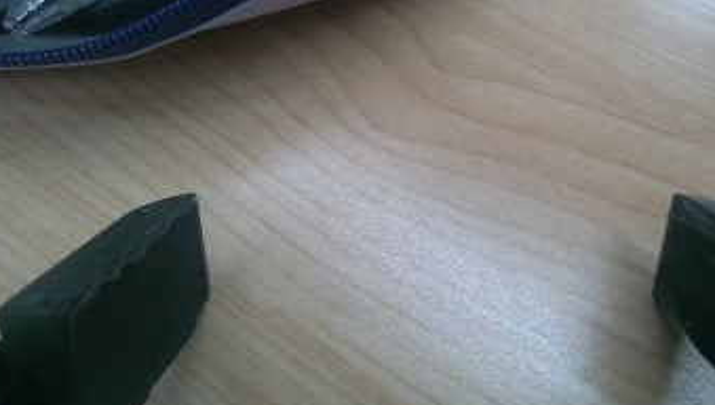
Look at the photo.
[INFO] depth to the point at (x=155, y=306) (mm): 70
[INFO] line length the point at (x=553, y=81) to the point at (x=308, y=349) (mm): 89
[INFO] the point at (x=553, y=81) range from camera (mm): 116
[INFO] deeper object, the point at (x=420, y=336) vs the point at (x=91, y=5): point at (x=91, y=5)
